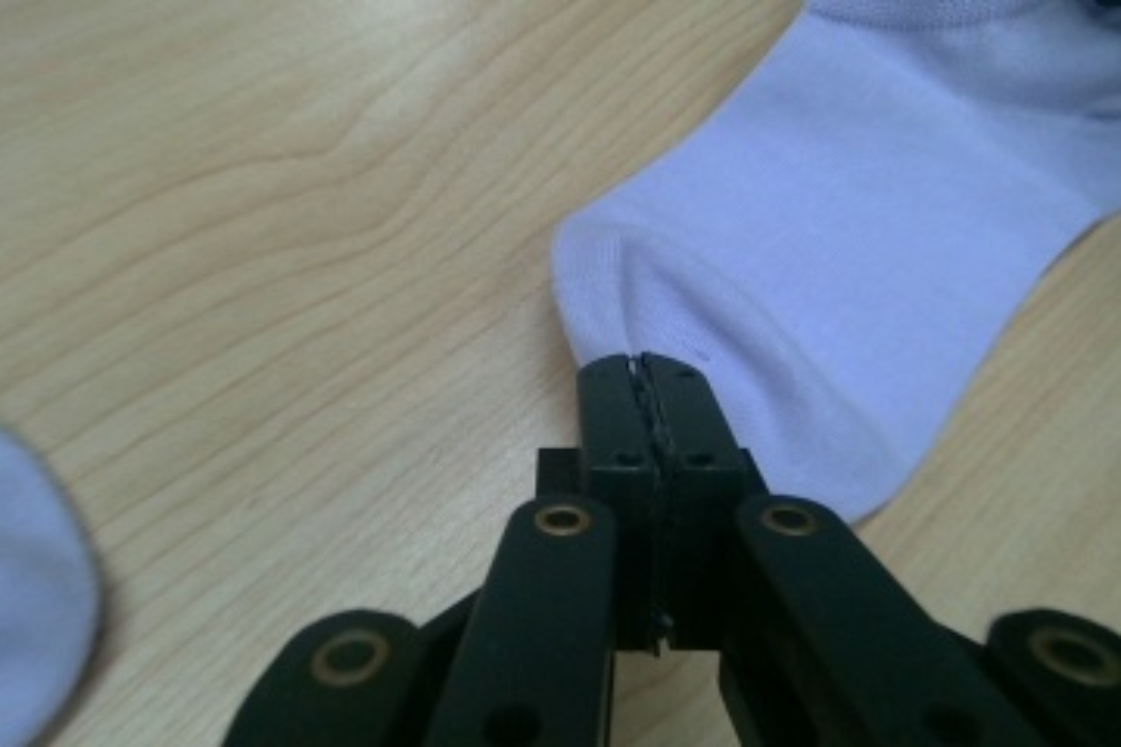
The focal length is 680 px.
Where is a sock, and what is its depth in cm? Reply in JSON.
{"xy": [817, 256], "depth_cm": 13.5}
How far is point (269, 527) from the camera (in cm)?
11.8
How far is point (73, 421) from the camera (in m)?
0.123
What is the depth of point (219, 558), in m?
0.115
